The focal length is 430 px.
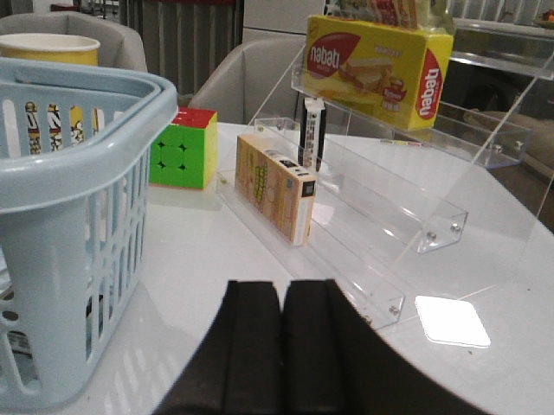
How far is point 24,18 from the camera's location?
1.01 m

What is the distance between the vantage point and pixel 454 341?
1.240 feet

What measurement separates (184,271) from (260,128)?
239 millimetres

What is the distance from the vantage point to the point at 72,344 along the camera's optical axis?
259 millimetres

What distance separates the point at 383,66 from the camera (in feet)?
1.45

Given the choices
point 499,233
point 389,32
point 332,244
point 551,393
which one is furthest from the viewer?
point 499,233

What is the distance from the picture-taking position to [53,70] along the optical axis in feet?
1.18

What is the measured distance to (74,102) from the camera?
14.37 inches

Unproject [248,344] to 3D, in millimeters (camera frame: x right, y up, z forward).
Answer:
(-5, -30, 86)

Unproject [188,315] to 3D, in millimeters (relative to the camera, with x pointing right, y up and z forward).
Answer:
(-76, -104, 377)

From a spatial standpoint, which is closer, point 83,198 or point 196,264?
point 83,198

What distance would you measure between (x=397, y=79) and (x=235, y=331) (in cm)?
39.0

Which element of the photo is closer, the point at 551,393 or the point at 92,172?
the point at 92,172

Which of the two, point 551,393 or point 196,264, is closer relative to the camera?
point 551,393

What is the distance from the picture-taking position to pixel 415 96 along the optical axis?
0.41 m

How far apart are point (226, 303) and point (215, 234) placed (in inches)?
15.82

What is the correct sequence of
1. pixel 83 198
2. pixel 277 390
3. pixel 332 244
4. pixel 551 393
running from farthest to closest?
1. pixel 332 244
2. pixel 551 393
3. pixel 83 198
4. pixel 277 390

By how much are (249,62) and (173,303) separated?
77.3 centimetres

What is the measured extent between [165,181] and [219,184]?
0.07 meters

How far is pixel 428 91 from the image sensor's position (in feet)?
1.38

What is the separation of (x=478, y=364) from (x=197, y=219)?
0.33 m

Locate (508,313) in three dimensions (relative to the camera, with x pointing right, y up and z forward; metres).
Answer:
(0.229, -0.113, 0.420)

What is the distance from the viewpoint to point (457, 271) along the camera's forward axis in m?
0.48
